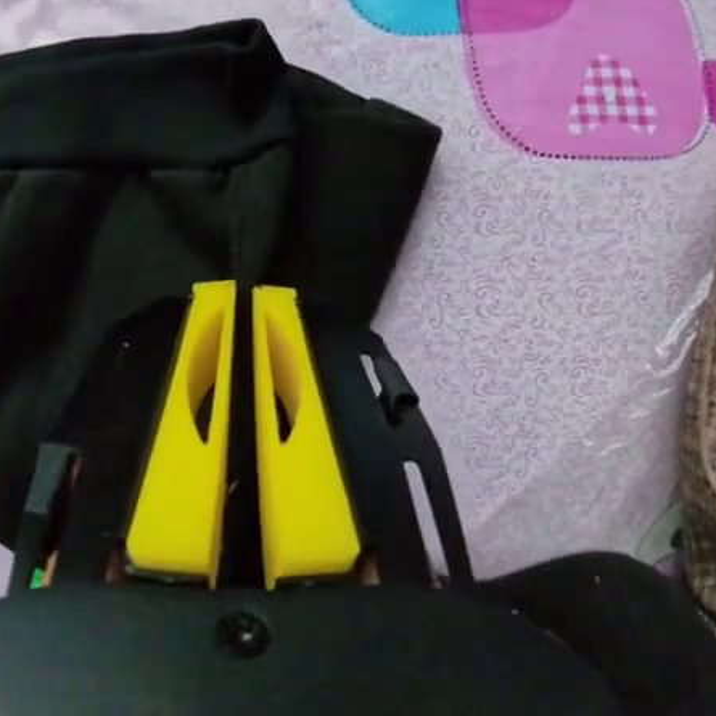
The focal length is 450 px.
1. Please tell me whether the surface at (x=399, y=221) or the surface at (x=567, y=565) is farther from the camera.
the surface at (x=567, y=565)
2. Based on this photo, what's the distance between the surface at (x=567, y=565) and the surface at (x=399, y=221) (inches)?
7.9 in
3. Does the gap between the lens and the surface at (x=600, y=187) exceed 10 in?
no
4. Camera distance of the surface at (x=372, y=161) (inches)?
7.1 in
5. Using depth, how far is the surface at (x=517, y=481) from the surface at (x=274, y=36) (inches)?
10.2 in
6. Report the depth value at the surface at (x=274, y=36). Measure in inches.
7.6 in
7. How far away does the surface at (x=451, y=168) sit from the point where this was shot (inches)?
7.9 in
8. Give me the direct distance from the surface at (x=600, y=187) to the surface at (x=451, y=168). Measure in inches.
2.9 in
